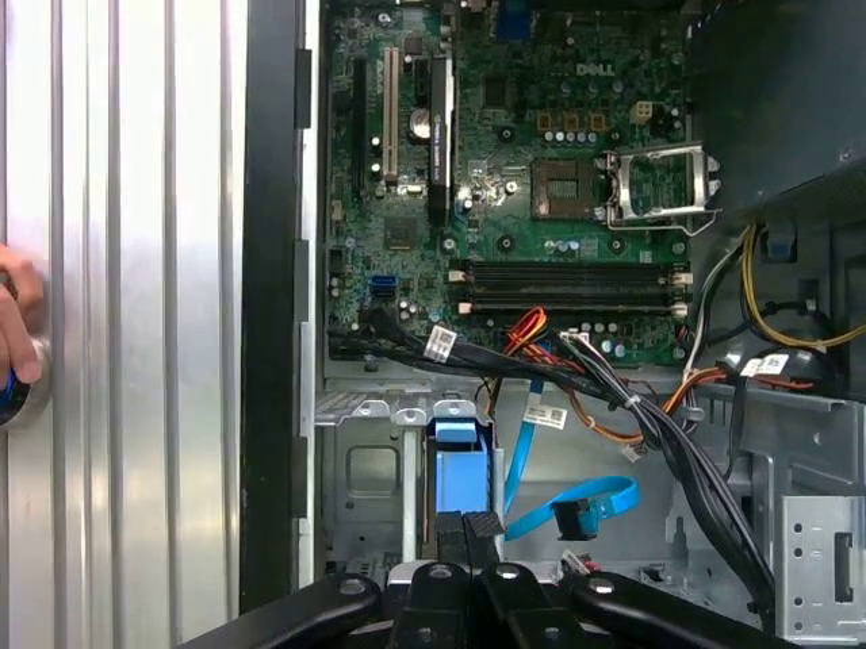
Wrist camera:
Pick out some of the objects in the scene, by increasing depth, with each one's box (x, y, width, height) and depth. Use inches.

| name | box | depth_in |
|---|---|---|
| blue drive bracket | [433, 419, 60, 93] | 8.8 |
| black cable bundle | [355, 310, 419, 323] | 10.1 |
| yellow cable | [742, 224, 124, 125] | 13.6 |
| metal CPU socket bracket | [597, 142, 124, 95] | 14.2 |
| green motherboard | [326, 1, 363, 365] | 14.3 |

